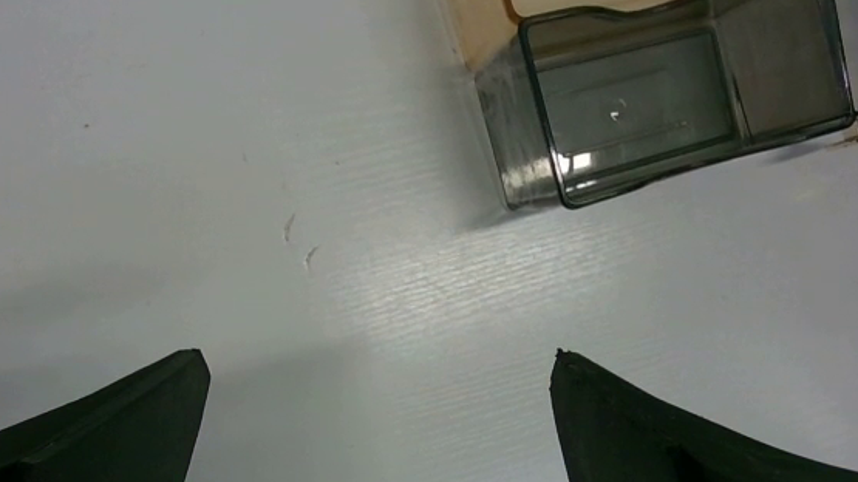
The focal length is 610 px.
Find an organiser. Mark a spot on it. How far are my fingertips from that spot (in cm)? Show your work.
Where the fingertips would meet: pixel (372, 365), depth ≈ 14.9 cm
Organiser: pixel (673, 88), depth ≈ 33.3 cm
Ahead = object depth - fingertip depth = 33.3 - 14.9 = 18.4 cm
Right of the fingertips ≈ 15.8 cm
Down from the fingertips ≈ -13.0 cm
Straight-line distance = sqrt(ahead^2 + right^2 + down^2) = sqrt(18.4^2 + 15.8^2 + (-13.0)^2) = 27.5 cm
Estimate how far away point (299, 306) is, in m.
0.29
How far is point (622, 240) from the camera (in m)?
0.33
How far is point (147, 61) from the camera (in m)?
0.28
